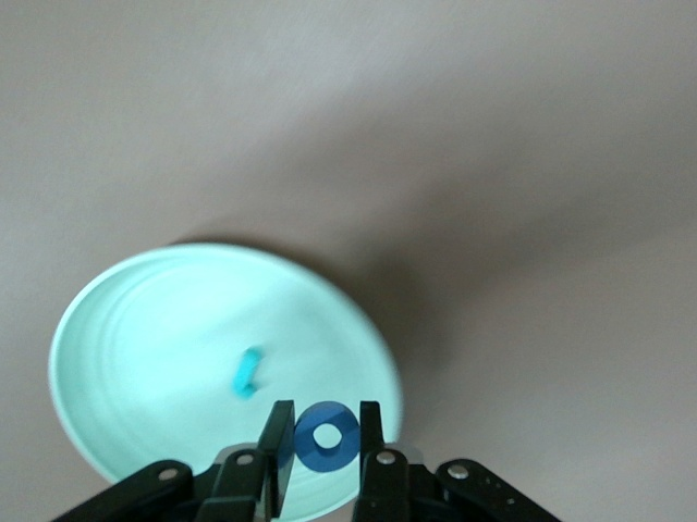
Question: I'm checking: the round pale mint-green plate near (x=131, y=326) further than 4.5 inches from the camera?
Answer: yes

Question: Depth estimate for the spot at (x=102, y=219), please. Round it.
Answer: 9 inches

Question: From the camera's point of view, is the spot at (x=431, y=458) or the spot at (x=44, y=150) farther away?
Answer: the spot at (x=431, y=458)

